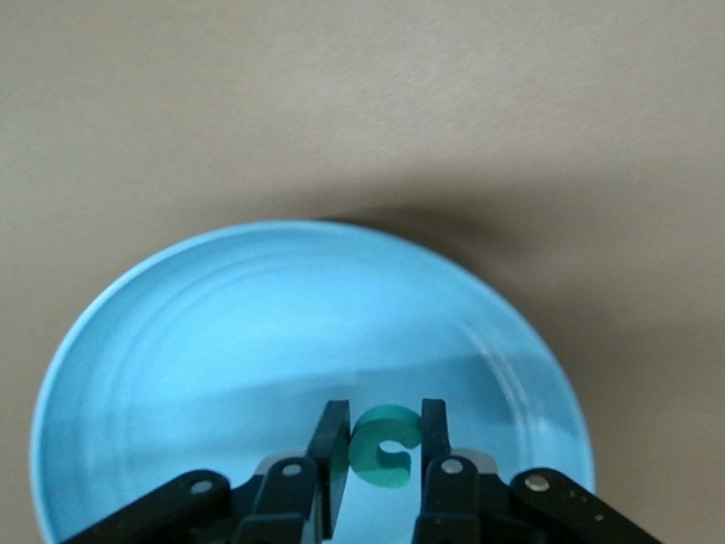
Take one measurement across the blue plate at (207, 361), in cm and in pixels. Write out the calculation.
Physical size ≈ 16.9 cm
Opposite edges: (41, 393), (543, 343)
Apparent size = √((543 − 41)² + (393 − 343)²) = 504 px
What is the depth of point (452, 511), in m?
0.10
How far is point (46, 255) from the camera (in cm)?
18.8
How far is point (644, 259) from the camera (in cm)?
17.9
